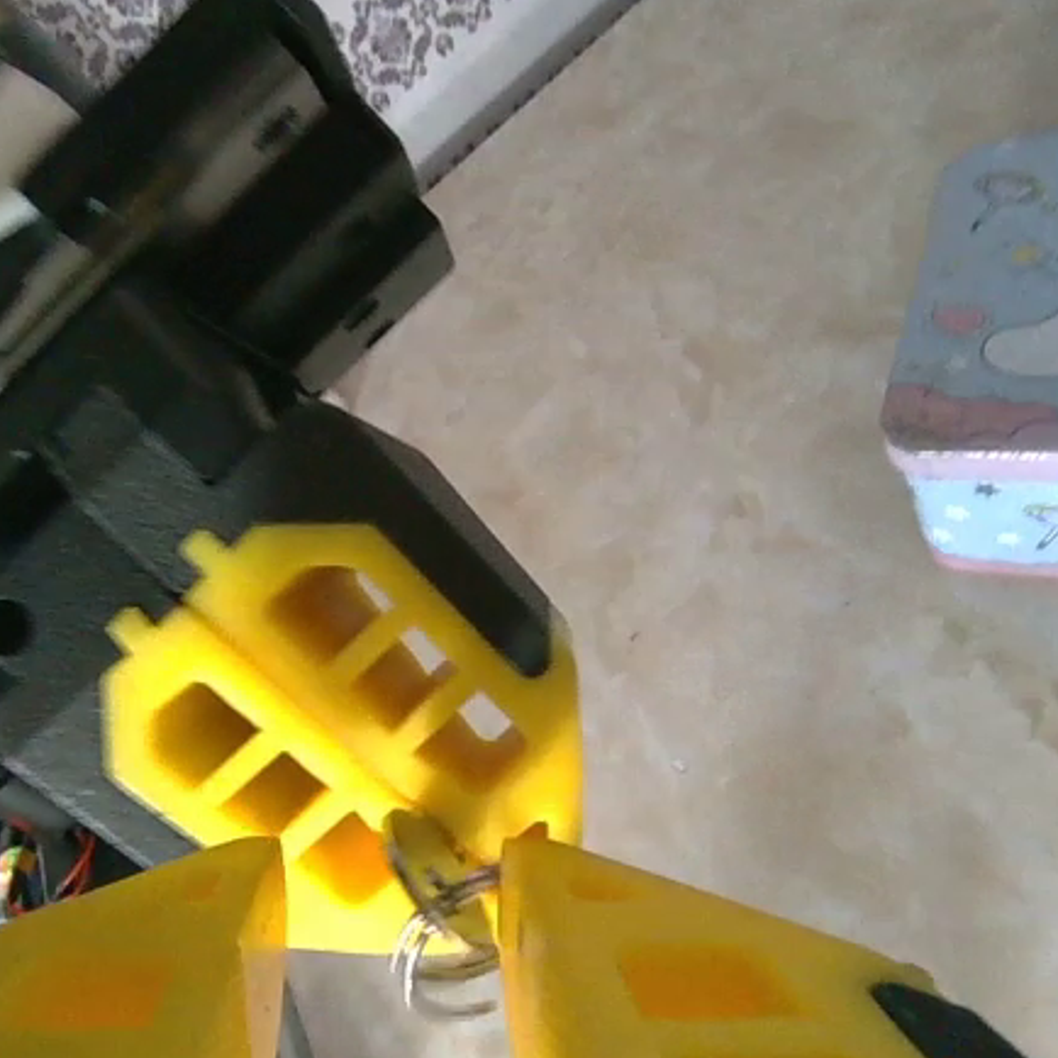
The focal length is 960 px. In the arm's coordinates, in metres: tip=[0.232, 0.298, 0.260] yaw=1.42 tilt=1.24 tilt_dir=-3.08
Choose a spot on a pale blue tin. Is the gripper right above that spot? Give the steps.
Pale blue tin: pixel (1047, 344)
Spot straight below the gripper: (450, 920)
Gap right in the image ≈ 0.120 m
Gap up in the image ≈ 0.182 m
Image right, in the arm's axes = (cos(yaw), sin(yaw)) = (cos(1.42), sin(1.42)) = (0.150, 0.989)
Image up, in the arm's axes = (-sin(yaw), cos(yaw)) = (-0.989, 0.150)
Move = gap right × image right + gap up × image up = 0.120 × (0.150, 0.989) + 0.182 × (-0.989, 0.150) = (-0.162, 0.146) m
Goal = tip + move = (0.232, 0.298) + (-0.162, 0.146) = (0.070, 0.444) m
Length of the move = √((-0.162)² + 0.146²) = 0.218 m
Lined up (within 0.02 m)? 0.218 ≥ 0.02, so no
